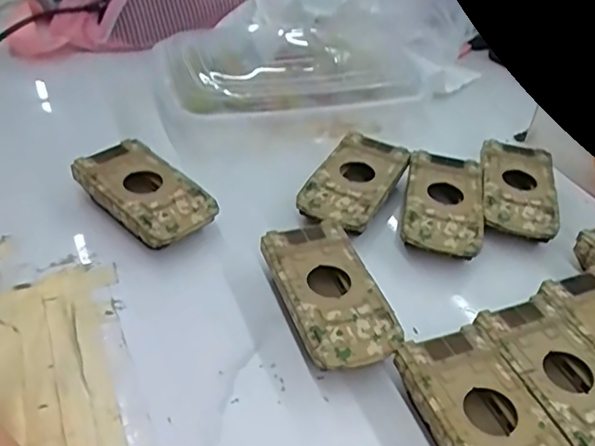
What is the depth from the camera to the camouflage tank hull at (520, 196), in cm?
41.9
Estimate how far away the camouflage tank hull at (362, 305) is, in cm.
32.7
